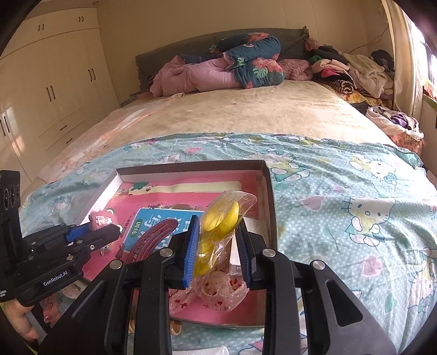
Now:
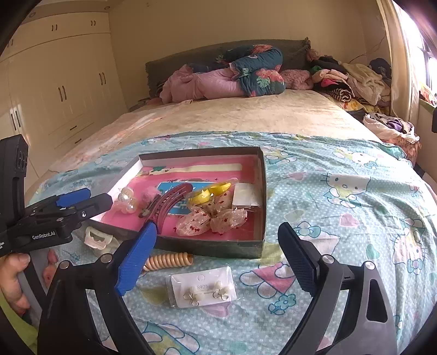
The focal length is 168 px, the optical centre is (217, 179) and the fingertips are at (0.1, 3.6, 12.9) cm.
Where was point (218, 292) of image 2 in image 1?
out of view
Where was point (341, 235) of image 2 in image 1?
[363, 289]
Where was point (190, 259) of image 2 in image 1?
[177, 327]
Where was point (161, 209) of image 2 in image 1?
[139, 254]
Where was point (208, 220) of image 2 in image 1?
[198, 288]
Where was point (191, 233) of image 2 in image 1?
[177, 310]
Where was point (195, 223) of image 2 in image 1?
[181, 294]
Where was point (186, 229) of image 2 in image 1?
[171, 304]
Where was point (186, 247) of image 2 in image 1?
[172, 319]
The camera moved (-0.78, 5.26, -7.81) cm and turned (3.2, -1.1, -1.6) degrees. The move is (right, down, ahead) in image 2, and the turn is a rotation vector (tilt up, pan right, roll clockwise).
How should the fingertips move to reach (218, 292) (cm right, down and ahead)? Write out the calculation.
Match in image 1: out of view, so can't triangulate
Depth ≈ 14.1 cm
Right of the camera ≈ 0.1 cm
Down from the camera ≈ 11.4 cm
From the fingertips = (right, down, depth) − fingertips = (0.1, 11.4, 14.1) − (0.1, 3.6, 12.9) = (0.0, 7.8, 1.2) cm
Between the fingers? no
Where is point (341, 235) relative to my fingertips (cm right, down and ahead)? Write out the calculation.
Match in image 1: (363, 289)
Lens distortion: too large to triangulate
Depth ≈ 16.2 cm
Right of the camera ≈ 16.0 cm
Down from the camera ≈ 7.3 cm
From the fingertips = (right, down, depth) − fingertips = (16.0, 7.3, 16.2) − (0.1, 3.6, 12.9) = (15.9, 3.7, 3.3) cm
Between the fingers? no
